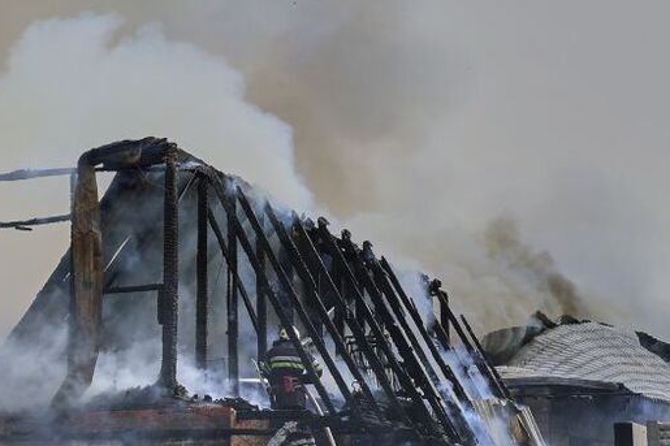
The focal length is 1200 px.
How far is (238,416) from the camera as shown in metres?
13.6

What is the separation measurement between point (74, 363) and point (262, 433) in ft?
8.22

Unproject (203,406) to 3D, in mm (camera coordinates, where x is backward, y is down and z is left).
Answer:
(-13471, 2073, 1484)

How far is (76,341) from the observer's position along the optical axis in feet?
47.4

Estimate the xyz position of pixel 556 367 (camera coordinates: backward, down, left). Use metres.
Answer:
(-27.42, 3.27, -4.99)

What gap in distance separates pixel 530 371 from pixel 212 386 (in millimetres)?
10165

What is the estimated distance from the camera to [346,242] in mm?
18987

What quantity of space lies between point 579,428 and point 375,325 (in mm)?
5659

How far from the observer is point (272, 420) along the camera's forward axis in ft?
45.3

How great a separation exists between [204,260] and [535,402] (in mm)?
7921

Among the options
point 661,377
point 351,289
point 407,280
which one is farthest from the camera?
point 661,377

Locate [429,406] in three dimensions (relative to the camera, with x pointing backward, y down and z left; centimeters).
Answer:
(-1862, 284, -147)

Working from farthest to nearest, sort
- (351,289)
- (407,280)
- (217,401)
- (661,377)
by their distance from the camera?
(661,377), (407,280), (351,289), (217,401)

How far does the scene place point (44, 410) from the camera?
14.3m

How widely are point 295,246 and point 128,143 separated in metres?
3.26

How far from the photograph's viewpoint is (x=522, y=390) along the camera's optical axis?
20577 millimetres

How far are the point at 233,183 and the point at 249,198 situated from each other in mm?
757

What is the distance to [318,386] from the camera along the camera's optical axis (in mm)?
14442

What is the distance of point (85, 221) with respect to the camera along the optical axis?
1491 centimetres

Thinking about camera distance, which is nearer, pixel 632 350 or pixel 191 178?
pixel 191 178

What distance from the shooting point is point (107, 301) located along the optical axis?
1946cm

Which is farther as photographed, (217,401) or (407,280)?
(407,280)

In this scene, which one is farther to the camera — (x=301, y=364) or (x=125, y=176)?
(x=125, y=176)
